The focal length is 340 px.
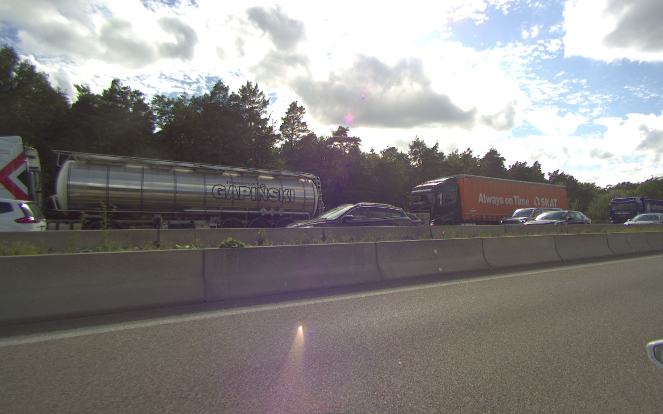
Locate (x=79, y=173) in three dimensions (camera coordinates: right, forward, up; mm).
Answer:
(-9742, 13002, 1337)

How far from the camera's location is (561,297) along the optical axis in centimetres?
592

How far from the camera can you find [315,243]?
658cm

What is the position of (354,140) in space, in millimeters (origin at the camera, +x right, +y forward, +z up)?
(3302, 55100, 10670)

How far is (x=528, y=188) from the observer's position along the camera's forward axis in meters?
27.8

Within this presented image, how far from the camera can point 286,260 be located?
248 inches

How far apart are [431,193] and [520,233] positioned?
15172mm

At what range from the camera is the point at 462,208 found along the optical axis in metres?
23.7

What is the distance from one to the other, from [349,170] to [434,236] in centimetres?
5204

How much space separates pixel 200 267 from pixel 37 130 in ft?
164

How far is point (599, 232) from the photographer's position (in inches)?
491

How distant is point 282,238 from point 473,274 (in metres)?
4.43

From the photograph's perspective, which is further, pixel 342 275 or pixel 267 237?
pixel 267 237

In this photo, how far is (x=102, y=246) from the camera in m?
5.45

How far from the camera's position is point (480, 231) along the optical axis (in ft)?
31.2

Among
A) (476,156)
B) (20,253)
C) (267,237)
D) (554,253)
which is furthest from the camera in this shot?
(476,156)

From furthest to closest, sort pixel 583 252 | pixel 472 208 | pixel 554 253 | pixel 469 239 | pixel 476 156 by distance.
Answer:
pixel 476 156 > pixel 472 208 > pixel 583 252 > pixel 554 253 > pixel 469 239

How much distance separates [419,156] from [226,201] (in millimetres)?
60221

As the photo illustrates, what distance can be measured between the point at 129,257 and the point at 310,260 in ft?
9.82

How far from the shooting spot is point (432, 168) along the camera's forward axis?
68.9m

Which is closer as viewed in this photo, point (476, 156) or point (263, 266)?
point (263, 266)

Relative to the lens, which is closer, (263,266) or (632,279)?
(263,266)

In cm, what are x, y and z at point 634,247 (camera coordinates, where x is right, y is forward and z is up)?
(1186, 1342, -143)
